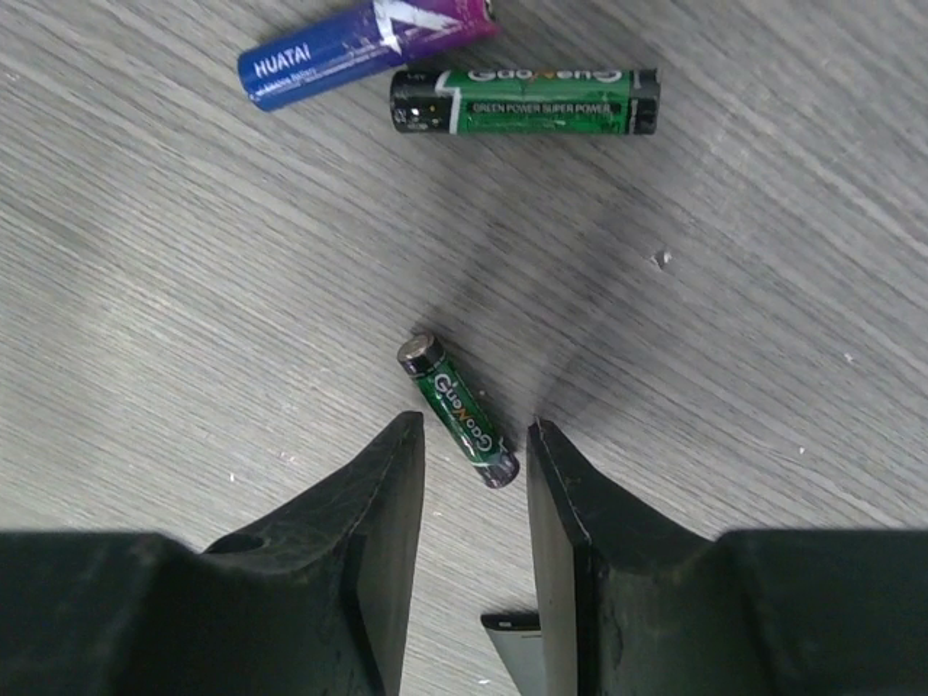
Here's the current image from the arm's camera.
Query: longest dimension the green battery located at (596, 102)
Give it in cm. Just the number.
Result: 4.2
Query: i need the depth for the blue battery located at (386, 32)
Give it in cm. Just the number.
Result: 9.4
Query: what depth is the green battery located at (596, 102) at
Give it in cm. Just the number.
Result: 9.6
